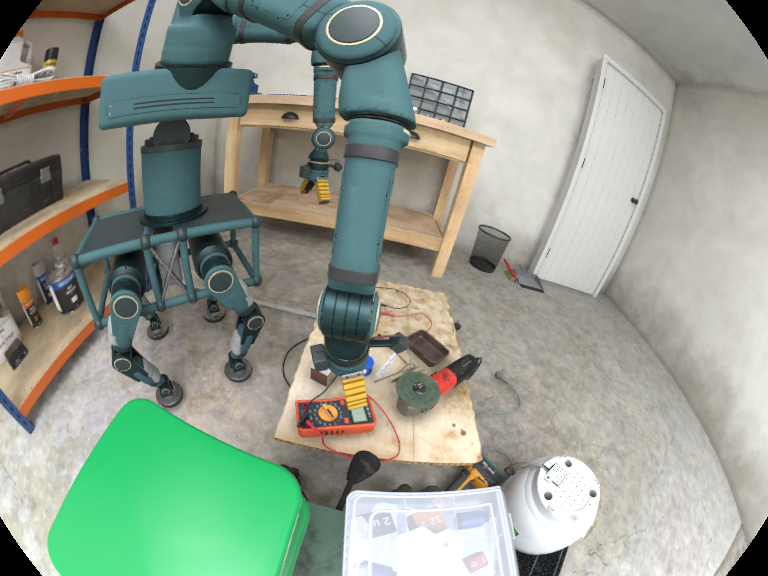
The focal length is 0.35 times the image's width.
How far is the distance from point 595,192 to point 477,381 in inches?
73.69

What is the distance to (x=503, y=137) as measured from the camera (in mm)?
1635

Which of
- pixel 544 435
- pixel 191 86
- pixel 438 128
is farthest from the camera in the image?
pixel 438 128

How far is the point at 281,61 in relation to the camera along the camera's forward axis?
1.38 m

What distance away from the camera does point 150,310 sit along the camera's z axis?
0.48 m

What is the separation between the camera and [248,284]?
66.4 centimetres

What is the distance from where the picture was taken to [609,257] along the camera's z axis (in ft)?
6.20

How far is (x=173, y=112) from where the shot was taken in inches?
11.64

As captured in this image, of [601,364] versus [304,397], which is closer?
[304,397]

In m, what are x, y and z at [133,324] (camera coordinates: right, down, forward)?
(-0.538, 0.078, 0.397)

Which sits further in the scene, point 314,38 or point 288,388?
point 288,388

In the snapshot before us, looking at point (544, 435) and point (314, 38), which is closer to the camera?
point (314, 38)

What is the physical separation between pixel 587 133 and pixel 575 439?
2001mm

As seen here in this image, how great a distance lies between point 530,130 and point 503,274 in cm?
115.3

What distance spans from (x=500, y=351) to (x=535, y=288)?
0.98 m

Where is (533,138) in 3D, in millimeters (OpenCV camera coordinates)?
(1134, -1134, 1606)

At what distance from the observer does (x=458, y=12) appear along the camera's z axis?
113.2 cm

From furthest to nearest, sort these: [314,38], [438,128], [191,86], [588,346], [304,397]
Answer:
[588,346] → [438,128] → [304,397] → [191,86] → [314,38]

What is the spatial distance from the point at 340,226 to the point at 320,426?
0.40 m

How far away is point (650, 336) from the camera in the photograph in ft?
5.07

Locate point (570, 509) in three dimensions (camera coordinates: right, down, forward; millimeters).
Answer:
(418, 496, 351)

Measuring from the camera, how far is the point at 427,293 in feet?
3.45

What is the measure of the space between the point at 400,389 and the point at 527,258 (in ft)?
6.82
